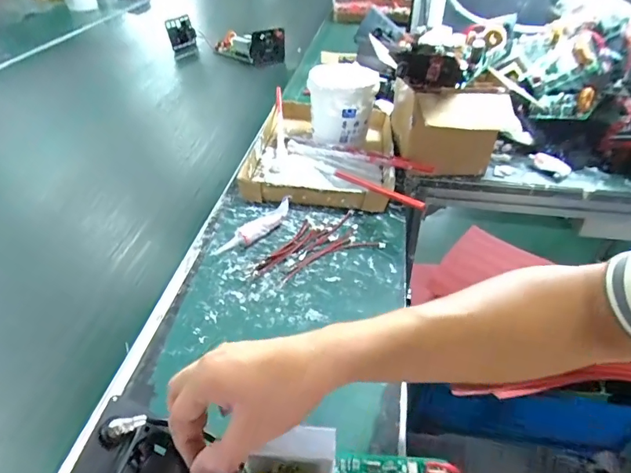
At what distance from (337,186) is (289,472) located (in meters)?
0.47

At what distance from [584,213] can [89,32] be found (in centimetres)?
222.6

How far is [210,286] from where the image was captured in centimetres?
52.3

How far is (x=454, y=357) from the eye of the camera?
0.31 meters

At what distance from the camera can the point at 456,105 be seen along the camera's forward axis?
60.5 cm

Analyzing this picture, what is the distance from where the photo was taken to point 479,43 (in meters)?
0.70

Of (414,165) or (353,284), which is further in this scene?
(414,165)

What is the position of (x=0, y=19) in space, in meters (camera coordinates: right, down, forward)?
(-1.288, -0.889, 1.758)

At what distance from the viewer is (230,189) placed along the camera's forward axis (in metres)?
0.71

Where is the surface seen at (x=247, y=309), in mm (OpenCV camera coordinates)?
(-79, 84, 496)

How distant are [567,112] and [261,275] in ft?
1.94

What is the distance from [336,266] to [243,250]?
4.92 inches

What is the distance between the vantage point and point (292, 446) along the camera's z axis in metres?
0.32

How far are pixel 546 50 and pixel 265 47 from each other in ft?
2.56

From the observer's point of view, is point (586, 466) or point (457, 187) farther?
point (457, 187)

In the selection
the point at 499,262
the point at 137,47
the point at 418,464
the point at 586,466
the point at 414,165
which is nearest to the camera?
the point at 418,464

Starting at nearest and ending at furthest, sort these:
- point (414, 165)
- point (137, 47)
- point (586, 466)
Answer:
point (586, 466), point (414, 165), point (137, 47)

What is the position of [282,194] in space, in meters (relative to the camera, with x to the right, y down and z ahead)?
(-0.050, -0.064, 0.650)

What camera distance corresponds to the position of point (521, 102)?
734 mm

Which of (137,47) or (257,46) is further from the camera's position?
(137,47)

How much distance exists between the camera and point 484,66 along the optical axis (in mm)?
697

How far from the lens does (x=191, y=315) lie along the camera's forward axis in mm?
488

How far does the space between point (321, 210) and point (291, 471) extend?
399 mm
